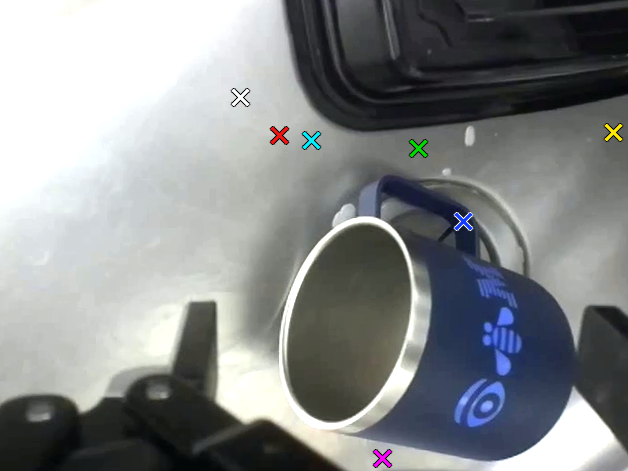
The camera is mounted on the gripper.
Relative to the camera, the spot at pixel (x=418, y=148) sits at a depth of 32 centimetres.
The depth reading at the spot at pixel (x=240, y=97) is 28 centimetres.
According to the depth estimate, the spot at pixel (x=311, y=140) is 29 centimetres from the camera.
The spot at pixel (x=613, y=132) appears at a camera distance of 36 centimetres.
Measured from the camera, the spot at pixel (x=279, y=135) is 29 centimetres away.
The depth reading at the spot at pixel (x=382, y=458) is 35 centimetres.
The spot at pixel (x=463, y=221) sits 32 centimetres from the camera.
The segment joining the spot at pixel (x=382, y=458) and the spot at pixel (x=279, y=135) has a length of 18 centimetres.
